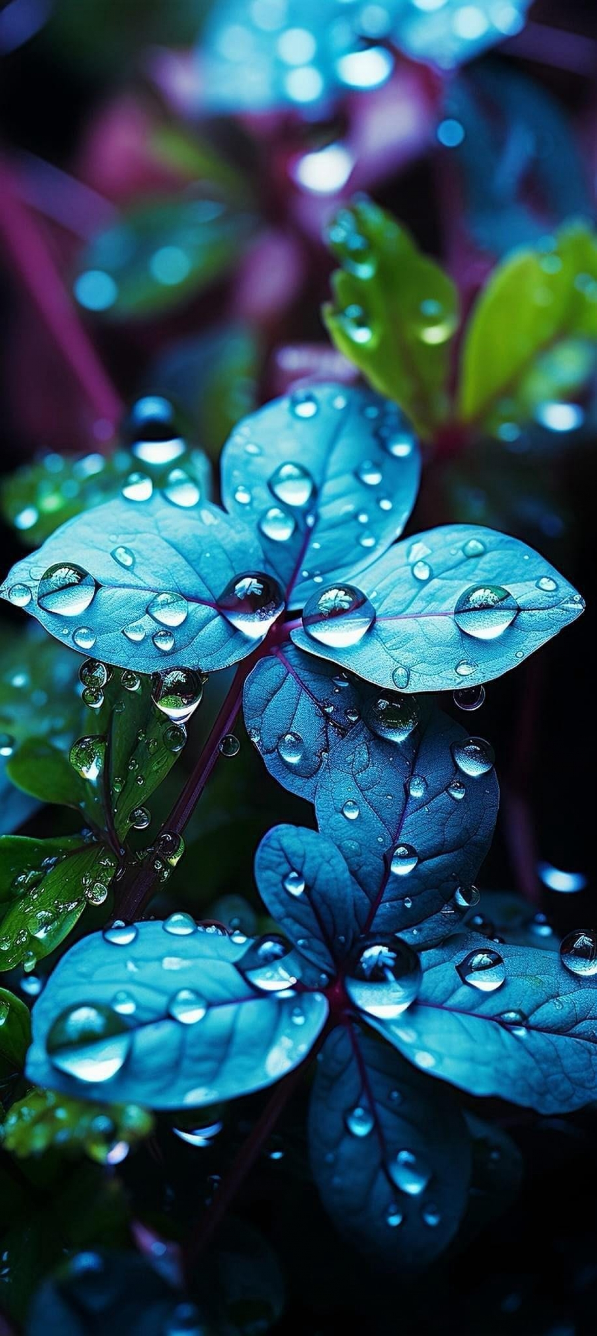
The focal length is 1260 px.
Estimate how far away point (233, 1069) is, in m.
0.091
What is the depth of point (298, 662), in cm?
11.0
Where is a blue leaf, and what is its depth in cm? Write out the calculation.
Position in the image: (166, 1020)
Opposite edges: (35, 1017), (323, 1022)
Span in pixels = √((323 - 35)² + (1022 - 1017)²) = 288 px
True span ≈ 2.1 cm
Depth = focal length · true span / span in pixels = 1260 · 2.1 / 288 = 9.2 cm
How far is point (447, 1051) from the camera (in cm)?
9.6
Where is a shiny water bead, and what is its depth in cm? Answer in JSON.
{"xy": [88, 1042], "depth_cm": 9.0}
